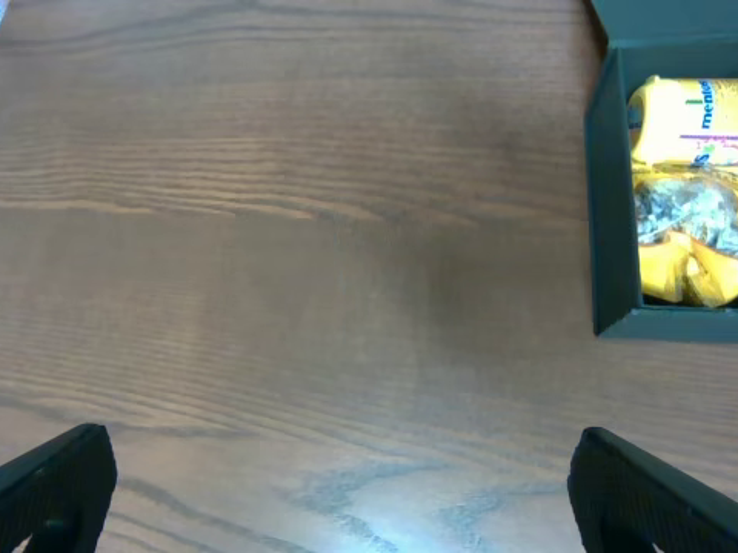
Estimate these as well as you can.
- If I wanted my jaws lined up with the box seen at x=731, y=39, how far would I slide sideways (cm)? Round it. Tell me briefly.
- Roughly 25 cm to the right.
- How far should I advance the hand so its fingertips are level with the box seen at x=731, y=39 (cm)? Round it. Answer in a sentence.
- I'd say 28 cm.
